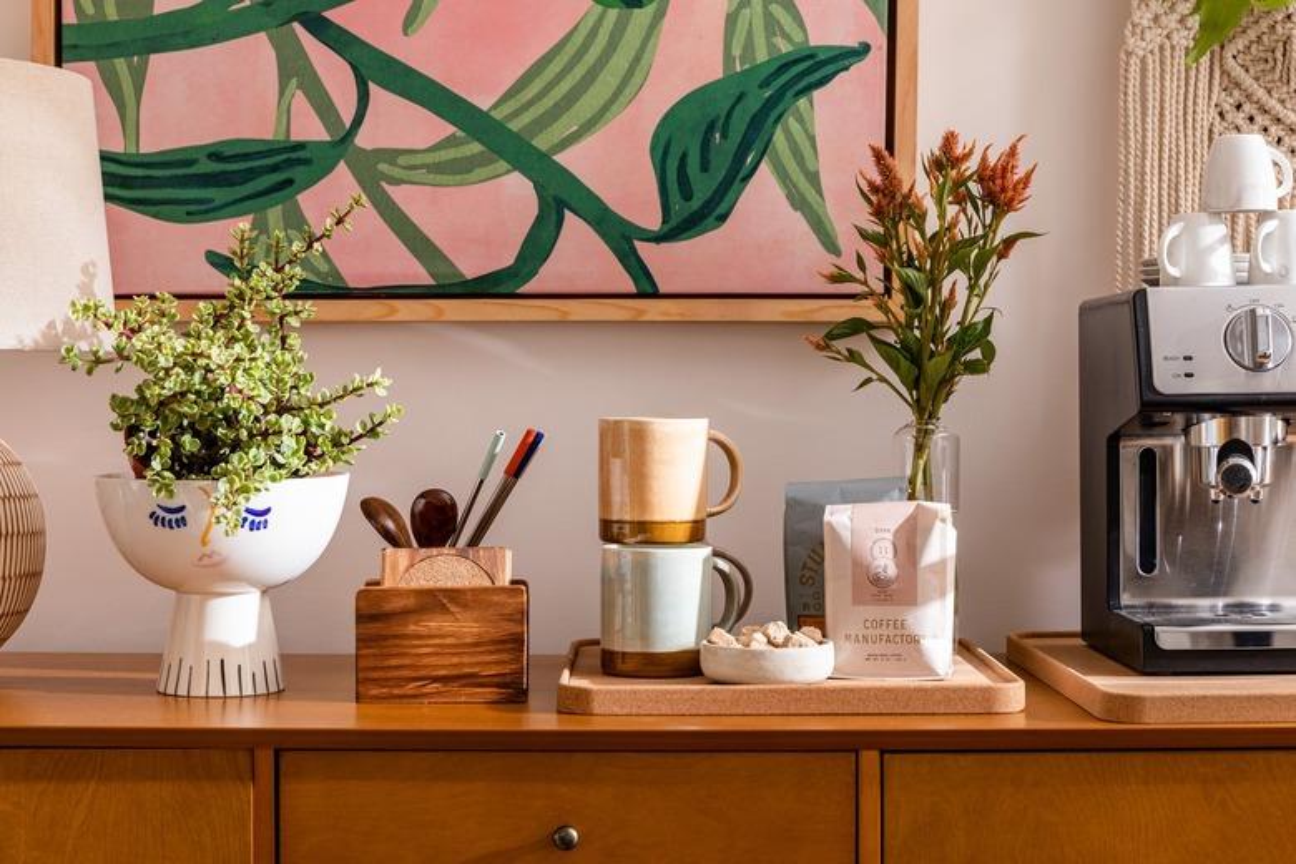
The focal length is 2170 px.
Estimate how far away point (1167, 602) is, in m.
1.818
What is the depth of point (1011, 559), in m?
2.030
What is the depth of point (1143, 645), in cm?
171.8
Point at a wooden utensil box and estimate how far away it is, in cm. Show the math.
Pixel: (442, 643)
Edge pixels: (356, 647), (527, 642)
Size in the image = √((527 - 356)² + (647 - 642)²) = 171 px
True size ≈ 13.6 cm
Depth = focal length · true size / size in the image = 2170 · 13.6 / 171 = 172.6 cm
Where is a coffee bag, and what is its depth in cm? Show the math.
Pixel: (889, 589)
Edge pixels: (884, 502), (896, 677)
Size in the image = √((896 - 884)² + (677 - 502)²) = 175 px
True size ≈ 13.8 cm
Depth = focal length · true size / size in the image = 2170 · 13.8 / 175 = 171.1 cm
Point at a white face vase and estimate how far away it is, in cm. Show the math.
Pixel: (208, 547)
Edge pixels: (112, 534), (334, 527)
Size in the image = √((334 - 112)² + (534 - 527)²) = 222 px
True size ≈ 17.8 cm
Depth = focal length · true size / size in the image = 2170 · 17.8 / 222 = 174.0 cm
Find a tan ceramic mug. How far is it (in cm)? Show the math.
Pixel: (658, 479)
Edge pixels: (598, 504), (736, 449)
Size in the image = √((736 - 598)² + (504 - 449)²) = 149 px
True size ≈ 12.0 cm
Depth = focal length · true size / size in the image = 2170 · 12.0 / 149 = 174.8 cm
